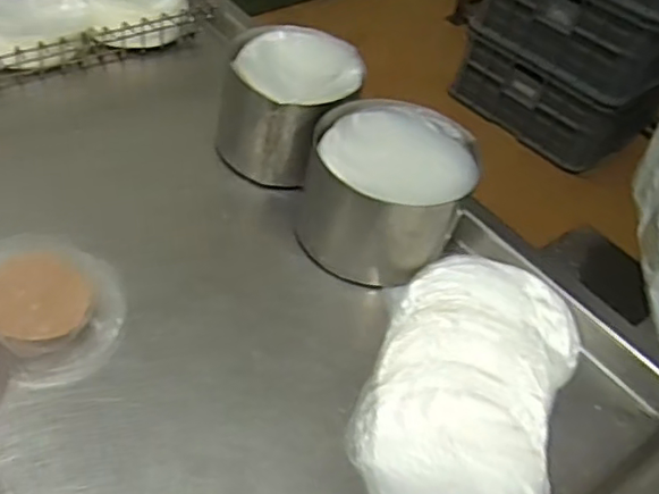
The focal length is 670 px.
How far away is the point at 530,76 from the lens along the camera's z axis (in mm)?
1963

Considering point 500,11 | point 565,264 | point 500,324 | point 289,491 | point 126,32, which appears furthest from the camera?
point 500,11

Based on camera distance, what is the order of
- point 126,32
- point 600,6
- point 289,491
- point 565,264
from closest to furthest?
point 289,491 < point 126,32 < point 565,264 < point 600,6

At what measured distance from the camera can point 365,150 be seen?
1.979 ft

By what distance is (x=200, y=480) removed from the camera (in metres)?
0.481

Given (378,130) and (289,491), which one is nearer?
(289,491)

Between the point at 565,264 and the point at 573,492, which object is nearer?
the point at 573,492

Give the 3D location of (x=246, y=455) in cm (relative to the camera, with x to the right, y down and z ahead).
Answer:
(-6.3, 15.5, 50.1)

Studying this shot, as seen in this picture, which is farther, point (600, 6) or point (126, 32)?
point (600, 6)

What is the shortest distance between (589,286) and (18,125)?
1136 millimetres

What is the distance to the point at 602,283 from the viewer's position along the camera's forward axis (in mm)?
1413

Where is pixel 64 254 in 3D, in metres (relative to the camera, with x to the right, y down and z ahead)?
(-0.230, 0.007, 0.555)

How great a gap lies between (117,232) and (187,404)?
0.611 ft

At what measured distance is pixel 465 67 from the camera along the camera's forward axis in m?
2.095

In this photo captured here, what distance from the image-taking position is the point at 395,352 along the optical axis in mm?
553

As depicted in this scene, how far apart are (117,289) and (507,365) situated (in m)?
0.322

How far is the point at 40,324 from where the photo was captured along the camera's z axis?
49.7 cm

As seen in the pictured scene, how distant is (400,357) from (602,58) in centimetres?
149.5

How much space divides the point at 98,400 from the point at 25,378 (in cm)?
5.9

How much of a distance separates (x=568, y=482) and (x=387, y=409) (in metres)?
0.143

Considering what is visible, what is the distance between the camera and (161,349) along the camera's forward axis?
53.8 cm

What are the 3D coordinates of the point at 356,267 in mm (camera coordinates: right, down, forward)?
(22, 18, 619)

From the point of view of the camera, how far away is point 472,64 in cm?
206.3
